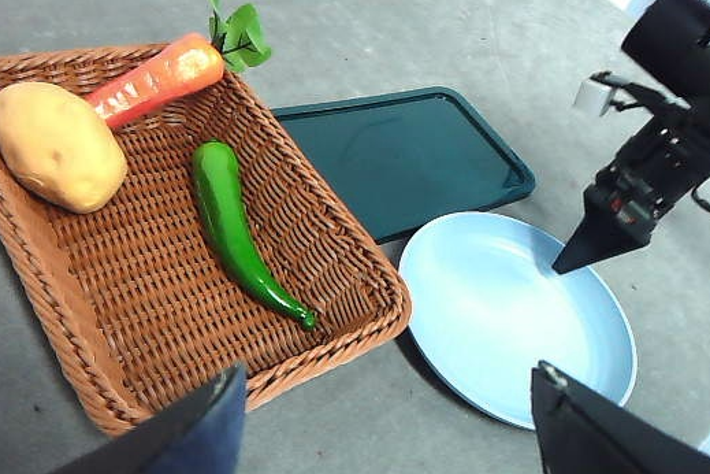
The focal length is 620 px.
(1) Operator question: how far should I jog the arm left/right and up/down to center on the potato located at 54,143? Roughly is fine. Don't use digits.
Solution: one hundred ninety-eight millimetres to the left; six millimetres up
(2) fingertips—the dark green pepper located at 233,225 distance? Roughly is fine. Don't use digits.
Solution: three hundred three millimetres
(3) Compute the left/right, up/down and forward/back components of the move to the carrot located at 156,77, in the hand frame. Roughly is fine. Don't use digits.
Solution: one hundred sixty-two millimetres to the left; thirty-eight millimetres up; three hundred thirty-five millimetres forward
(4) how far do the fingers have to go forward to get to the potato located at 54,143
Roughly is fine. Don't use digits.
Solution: two hundred fifty-four millimetres
